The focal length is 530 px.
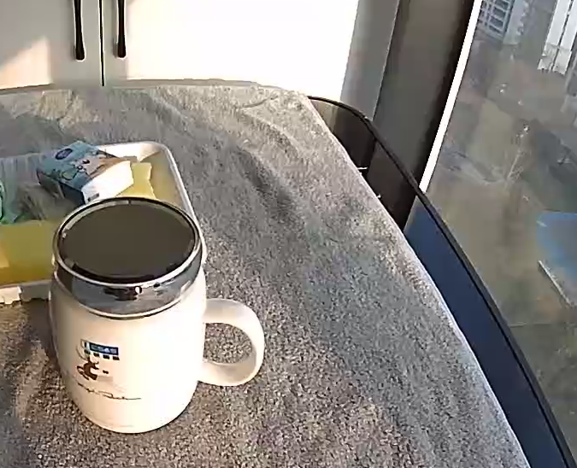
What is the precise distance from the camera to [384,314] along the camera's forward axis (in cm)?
41.7

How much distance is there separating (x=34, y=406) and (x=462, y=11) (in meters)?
0.79

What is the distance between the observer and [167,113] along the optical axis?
637mm

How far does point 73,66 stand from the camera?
72.5 cm

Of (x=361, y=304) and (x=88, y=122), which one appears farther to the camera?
(x=88, y=122)

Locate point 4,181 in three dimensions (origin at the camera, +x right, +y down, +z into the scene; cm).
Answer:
(-27.1, -6.0, 45.6)

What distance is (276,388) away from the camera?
1.111ft

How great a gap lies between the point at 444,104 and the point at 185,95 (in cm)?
43.1

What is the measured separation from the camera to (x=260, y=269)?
43.0cm

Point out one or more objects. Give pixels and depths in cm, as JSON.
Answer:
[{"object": "yellow sponge block", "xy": [19, 254], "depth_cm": 35.7}]

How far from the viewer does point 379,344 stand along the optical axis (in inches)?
15.32

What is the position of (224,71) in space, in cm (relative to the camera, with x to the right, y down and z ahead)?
(-9.3, -26.2, 80.7)

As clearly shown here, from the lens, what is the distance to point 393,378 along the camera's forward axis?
1.193 ft

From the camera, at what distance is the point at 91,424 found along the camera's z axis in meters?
0.29

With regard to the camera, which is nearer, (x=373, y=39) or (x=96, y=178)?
(x=96, y=178)

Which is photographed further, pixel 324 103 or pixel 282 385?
pixel 324 103

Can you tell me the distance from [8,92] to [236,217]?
1.613 feet

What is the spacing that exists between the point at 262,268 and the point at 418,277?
0.14 m
